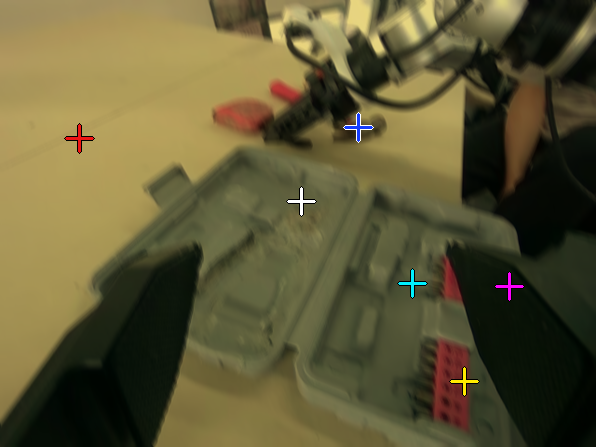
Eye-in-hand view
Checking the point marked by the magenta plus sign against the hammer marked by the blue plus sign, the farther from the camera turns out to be the hammer marked by the blue plus sign.
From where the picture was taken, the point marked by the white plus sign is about 30.9 cm away.
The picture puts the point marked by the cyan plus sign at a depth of 24.5 cm.
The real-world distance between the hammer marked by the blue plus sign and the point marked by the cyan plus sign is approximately 23.7 cm.
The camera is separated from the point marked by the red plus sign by 38.0 cm.
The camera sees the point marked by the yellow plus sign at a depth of 18.3 cm.
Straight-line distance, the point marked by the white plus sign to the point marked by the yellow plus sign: 18.0 cm.
